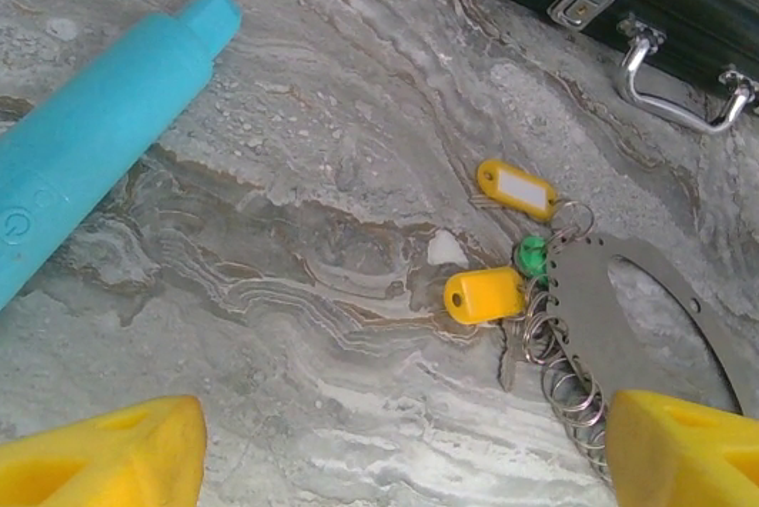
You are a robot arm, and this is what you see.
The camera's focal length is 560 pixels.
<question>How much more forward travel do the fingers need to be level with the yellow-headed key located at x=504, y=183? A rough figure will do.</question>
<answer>0.19 m</answer>
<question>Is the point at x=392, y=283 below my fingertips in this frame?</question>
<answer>no</answer>
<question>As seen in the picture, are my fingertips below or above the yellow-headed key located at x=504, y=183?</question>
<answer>below</answer>
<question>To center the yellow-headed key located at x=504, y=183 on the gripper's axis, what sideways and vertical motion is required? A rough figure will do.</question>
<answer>0.05 m right; 0.04 m down</answer>
